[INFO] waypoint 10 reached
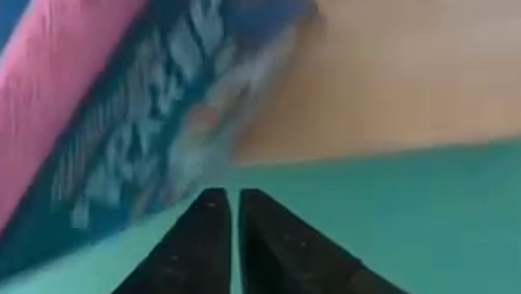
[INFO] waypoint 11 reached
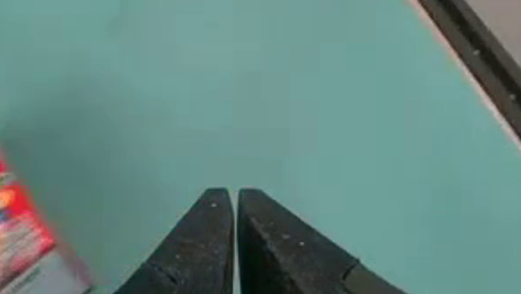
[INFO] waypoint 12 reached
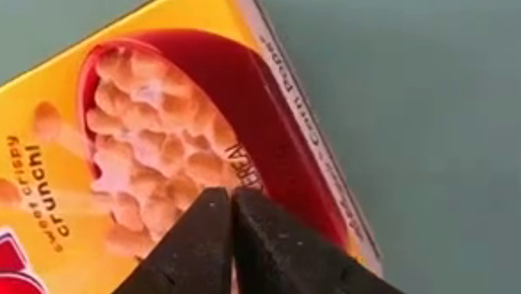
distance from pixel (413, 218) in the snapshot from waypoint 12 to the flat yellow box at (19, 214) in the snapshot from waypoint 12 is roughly 8.8 cm
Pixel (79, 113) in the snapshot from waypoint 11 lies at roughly 29.5 cm from the camera.
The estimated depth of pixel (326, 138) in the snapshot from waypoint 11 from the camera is 26.6 cm.
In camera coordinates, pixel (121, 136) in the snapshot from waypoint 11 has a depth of 28.2 cm.
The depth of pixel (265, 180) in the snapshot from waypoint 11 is 25.7 cm.
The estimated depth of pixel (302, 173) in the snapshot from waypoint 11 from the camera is 25.6 cm.
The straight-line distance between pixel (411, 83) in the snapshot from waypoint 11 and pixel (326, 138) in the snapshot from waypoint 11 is 5.0 cm.
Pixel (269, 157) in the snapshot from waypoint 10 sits 19.5 cm from the camera.
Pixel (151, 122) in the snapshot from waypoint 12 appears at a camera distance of 10.9 cm.
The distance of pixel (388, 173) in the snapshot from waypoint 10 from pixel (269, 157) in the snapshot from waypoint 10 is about 5.5 cm.
